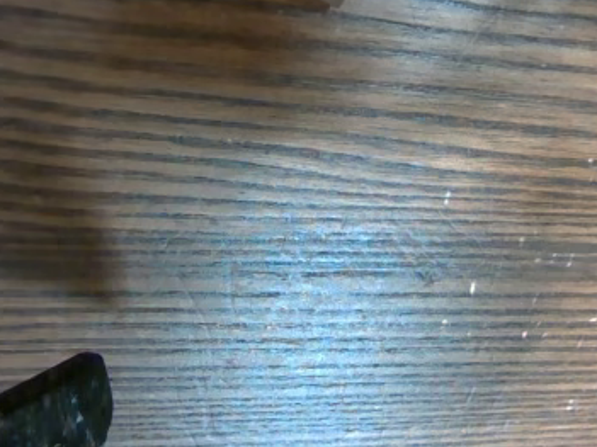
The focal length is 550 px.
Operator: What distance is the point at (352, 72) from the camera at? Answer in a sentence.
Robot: From the lens, the point at (352, 72) is about 95 mm away.
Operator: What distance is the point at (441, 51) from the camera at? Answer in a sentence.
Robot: From the lens, the point at (441, 51) is about 93 mm away.
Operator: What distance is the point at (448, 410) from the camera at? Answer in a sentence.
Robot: From the lens, the point at (448, 410) is about 132 mm away.
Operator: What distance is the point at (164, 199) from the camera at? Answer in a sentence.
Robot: From the lens, the point at (164, 199) is about 105 mm away.
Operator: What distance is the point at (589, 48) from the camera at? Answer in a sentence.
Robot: From the lens, the point at (589, 48) is about 93 mm away.
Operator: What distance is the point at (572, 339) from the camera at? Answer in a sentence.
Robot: From the lens, the point at (572, 339) is about 124 mm away.
